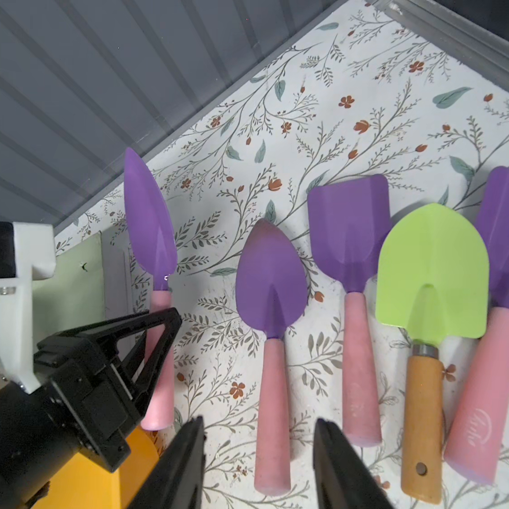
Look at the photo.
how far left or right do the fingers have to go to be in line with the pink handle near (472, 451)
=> From here, 12.0 cm to the right.
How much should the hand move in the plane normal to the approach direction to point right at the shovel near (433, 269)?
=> Go 13.2 cm to the right and 2.1 cm down.
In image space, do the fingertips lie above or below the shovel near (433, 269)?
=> In the picture, the fingertips are below the shovel near (433, 269).
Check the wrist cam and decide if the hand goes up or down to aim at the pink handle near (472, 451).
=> Needs to go down.
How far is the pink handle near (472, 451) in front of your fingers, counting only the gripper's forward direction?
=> Around 5.0 cm to go.
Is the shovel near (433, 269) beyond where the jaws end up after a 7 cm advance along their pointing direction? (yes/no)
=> Yes
